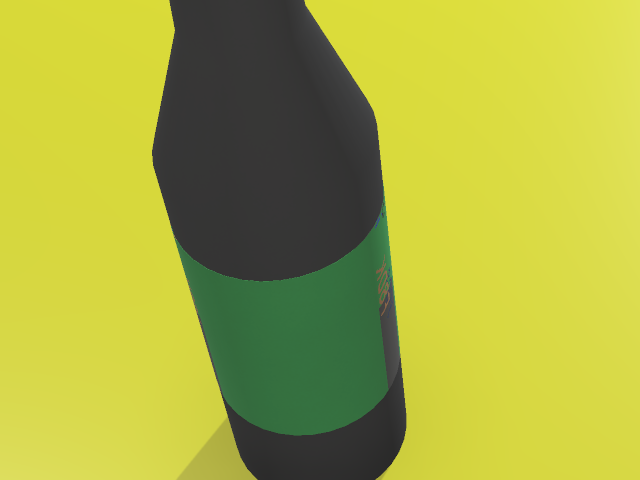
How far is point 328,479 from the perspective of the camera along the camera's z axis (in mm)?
400

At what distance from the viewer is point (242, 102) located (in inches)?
11.46

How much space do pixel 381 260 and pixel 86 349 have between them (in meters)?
0.160

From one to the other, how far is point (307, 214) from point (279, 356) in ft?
0.189

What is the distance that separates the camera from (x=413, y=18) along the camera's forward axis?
0.568 meters

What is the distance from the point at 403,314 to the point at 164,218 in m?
0.110

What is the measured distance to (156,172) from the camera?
1.054 feet

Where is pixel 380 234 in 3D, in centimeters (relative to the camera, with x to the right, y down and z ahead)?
(1.7, -0.2, 34.0)

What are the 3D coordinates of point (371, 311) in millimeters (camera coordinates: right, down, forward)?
(15, 20, 352)

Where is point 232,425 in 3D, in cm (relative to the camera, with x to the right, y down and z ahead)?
(-2.9, 6.1, 40.5)

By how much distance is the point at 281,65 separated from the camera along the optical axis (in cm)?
28.9

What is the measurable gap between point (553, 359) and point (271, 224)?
166 mm

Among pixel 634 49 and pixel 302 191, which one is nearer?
pixel 302 191

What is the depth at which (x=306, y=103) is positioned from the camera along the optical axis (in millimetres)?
296

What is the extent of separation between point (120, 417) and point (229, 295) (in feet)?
0.415

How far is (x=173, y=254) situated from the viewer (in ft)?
1.603

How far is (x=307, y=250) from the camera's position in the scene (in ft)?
1.041

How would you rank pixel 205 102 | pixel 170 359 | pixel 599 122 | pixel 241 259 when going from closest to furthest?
pixel 205 102
pixel 241 259
pixel 170 359
pixel 599 122

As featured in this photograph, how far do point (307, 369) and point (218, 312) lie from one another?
3.2 centimetres

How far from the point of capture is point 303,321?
33.8 cm

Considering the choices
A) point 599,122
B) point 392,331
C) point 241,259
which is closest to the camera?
point 241,259

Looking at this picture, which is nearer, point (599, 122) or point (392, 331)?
point (392, 331)
